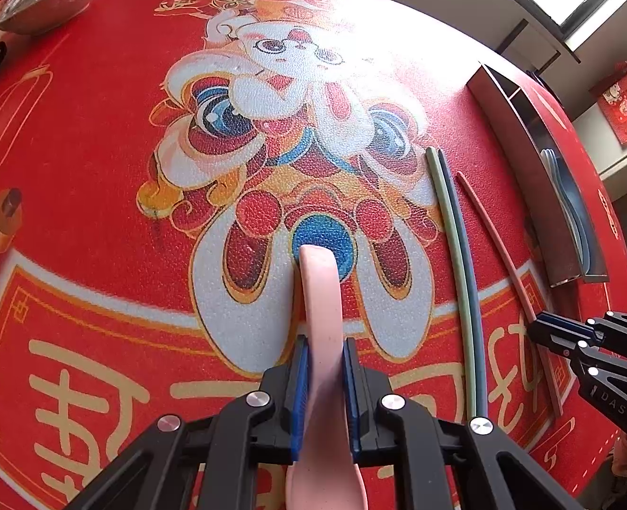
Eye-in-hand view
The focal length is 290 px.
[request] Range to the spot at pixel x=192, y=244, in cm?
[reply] 13 cm.
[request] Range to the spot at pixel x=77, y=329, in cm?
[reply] 10 cm.
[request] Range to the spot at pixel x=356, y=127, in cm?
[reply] 19 cm.
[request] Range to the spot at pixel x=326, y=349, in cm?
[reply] 11 cm.
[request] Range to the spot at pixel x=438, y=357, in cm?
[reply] 14 cm.
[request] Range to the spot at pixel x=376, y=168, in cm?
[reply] 18 cm.
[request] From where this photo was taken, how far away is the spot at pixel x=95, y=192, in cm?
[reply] 13 cm.
